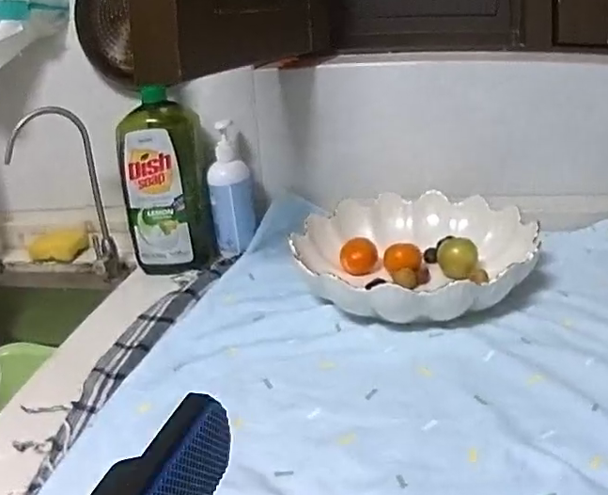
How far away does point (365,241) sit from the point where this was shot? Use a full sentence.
The distance from the camera to point (365,241) comes out to 69.8 centimetres.
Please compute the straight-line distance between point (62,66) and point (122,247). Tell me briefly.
Straight-line distance, point (62,66) to point (122,247): 29.9 centimetres.
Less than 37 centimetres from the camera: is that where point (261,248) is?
No
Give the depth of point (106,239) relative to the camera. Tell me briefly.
Point (106,239) lies at roughly 81.3 centimetres from the camera.
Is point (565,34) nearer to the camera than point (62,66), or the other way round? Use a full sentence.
Between point (62,66) and point (565,34), the one that comes first in depth is point (565,34).
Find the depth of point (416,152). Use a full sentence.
From the viewpoint of this photo, point (416,152) is 76.6 centimetres away.
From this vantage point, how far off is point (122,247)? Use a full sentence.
In this image, the depth of point (122,247) is roughly 88.0 centimetres.
